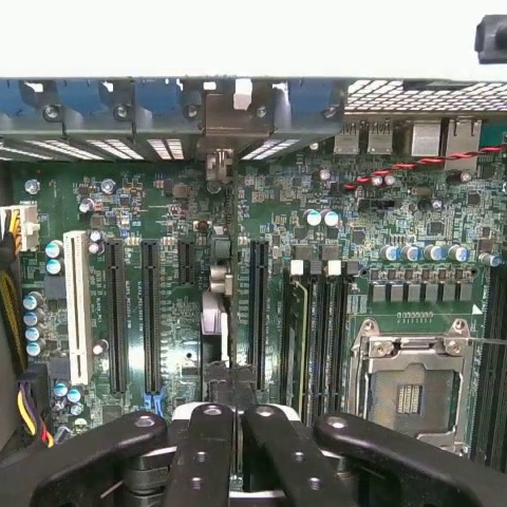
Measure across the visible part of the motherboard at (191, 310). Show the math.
Actual size ≈ 27.5 cm
Opposite edges: (24, 316), (493, 300)
Apparent size = √((493 − 24)² + (316 − 300)²) = 469 px
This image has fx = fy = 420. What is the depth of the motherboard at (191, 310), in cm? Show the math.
Depth = focal length × actual size / apparent size = 420 × 27.5 / 469 = 24.6 cm
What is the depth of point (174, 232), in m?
0.236
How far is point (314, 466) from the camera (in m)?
0.084
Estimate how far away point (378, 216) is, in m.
0.238
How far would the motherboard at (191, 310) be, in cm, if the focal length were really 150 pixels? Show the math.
Depth = focal length × actual size / apparent size = 150 × 27.5 / 469 = 8.8 cm
